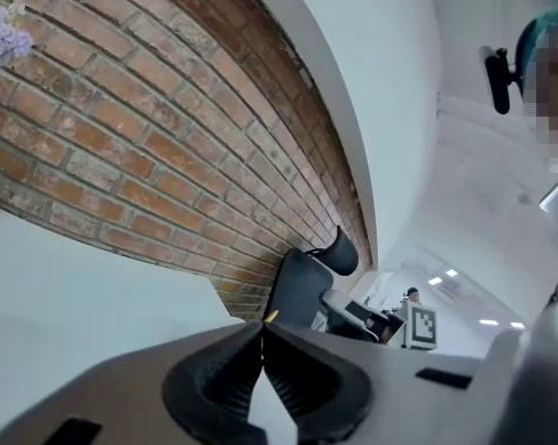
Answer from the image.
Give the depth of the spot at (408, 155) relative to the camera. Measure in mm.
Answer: 992 mm.
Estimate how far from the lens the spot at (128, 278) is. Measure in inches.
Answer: 11.8 in.
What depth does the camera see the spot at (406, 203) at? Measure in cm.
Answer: 160.6 cm.
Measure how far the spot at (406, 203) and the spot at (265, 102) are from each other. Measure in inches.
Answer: 70.5 in.
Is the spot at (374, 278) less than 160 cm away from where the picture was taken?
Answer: No.
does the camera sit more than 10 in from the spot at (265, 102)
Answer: Yes.
